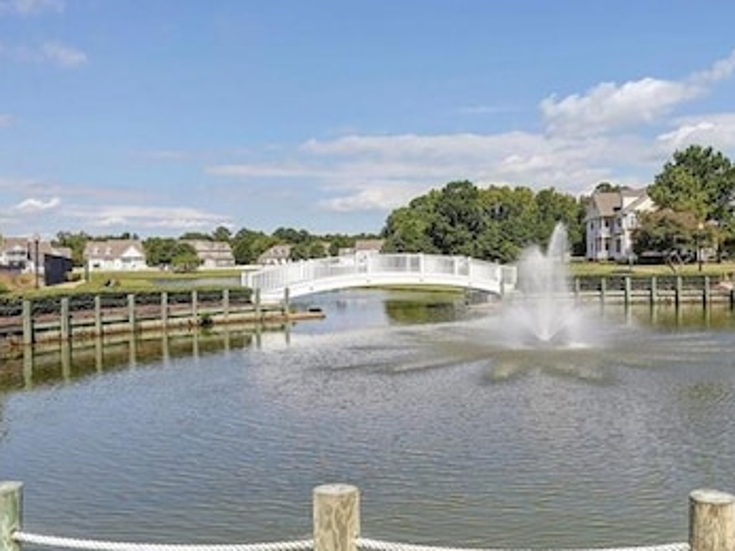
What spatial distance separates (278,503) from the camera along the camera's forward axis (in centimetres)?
1082

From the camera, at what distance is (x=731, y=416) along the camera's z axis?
1501cm

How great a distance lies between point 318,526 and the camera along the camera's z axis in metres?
4.99

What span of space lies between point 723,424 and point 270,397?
915 cm

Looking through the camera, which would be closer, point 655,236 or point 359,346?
point 359,346

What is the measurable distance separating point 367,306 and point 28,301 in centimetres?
2689

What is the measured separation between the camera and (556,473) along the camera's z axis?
11523 mm

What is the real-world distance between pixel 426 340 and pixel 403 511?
2064cm

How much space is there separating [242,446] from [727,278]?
143 ft

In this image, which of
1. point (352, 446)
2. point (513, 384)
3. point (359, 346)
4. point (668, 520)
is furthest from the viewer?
point (359, 346)

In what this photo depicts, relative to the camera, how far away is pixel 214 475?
12426 millimetres

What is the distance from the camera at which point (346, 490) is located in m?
4.95

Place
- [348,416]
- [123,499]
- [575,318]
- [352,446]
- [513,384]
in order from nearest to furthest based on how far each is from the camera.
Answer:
[123,499] < [352,446] < [348,416] < [513,384] < [575,318]

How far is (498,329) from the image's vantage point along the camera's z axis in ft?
111

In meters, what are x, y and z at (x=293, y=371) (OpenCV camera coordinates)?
(-1.84, 2.44, 23.28)

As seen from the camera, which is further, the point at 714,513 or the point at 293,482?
the point at 293,482

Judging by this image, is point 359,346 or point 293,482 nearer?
point 293,482

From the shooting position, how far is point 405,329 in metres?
35.9

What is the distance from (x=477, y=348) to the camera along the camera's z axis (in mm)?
27071

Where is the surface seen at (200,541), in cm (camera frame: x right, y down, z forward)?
(-169, 272, 955)

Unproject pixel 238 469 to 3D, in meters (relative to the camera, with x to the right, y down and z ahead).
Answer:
(-1.75, 2.66, 12.71)

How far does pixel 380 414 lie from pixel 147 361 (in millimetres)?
13167

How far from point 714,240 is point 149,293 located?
5254 cm
